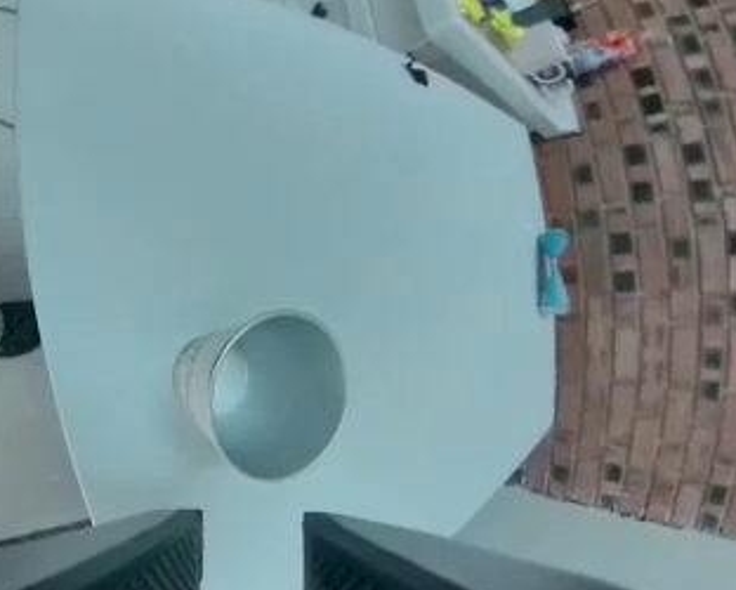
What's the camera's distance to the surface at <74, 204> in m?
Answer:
0.126
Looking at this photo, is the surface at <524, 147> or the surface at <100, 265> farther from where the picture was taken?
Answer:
surface at <524, 147>
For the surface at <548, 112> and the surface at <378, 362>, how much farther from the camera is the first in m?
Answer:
0.413
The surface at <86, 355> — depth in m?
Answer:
0.126
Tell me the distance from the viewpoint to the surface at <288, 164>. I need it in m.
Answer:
0.224
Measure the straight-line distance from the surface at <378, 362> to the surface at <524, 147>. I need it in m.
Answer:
0.545
